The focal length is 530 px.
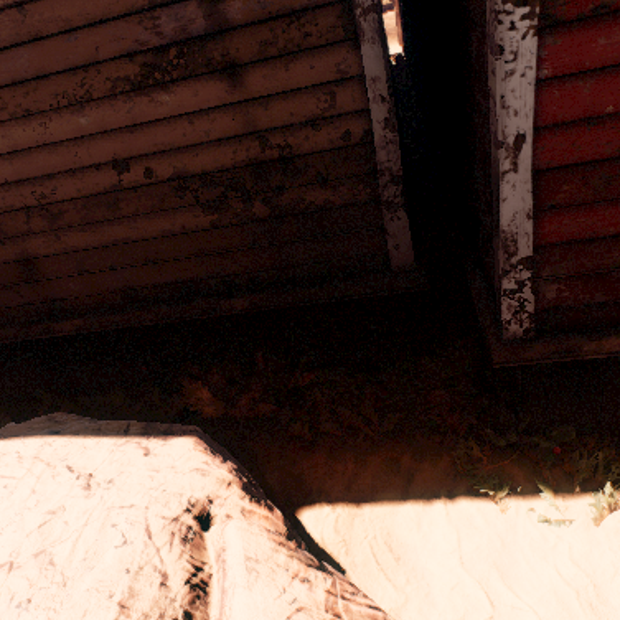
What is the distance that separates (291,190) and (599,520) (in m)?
2.86

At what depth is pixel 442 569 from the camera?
3211mm

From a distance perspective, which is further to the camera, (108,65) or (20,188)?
(20,188)

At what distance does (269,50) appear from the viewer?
10.5 feet

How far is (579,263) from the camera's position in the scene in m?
2.86

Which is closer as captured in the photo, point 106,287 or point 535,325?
point 535,325

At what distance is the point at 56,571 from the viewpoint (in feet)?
8.45

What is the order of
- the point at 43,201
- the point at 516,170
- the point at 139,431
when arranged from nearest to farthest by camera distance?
the point at 516,170 < the point at 139,431 < the point at 43,201

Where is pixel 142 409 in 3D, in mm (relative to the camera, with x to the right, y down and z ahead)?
(-1580, 928, 4958)

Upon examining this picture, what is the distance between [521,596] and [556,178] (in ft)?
7.43

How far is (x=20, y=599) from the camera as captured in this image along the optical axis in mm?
2450

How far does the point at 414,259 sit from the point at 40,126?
2902mm

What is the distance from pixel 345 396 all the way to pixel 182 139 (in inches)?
94.1

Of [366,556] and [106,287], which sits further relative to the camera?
[106,287]

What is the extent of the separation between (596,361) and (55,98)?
13.0 ft

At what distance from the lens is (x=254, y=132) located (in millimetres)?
3515

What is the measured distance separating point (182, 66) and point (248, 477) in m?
2.68

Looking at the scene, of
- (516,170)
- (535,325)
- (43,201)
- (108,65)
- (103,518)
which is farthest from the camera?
(43,201)

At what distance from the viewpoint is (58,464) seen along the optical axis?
333 centimetres

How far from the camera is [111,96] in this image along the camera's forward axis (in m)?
3.45

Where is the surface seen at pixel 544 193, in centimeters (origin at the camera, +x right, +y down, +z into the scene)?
(117, -59, 265)

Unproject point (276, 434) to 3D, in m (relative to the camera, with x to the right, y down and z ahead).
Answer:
(-0.28, 1.01, 4.34)

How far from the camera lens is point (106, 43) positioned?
3257 mm
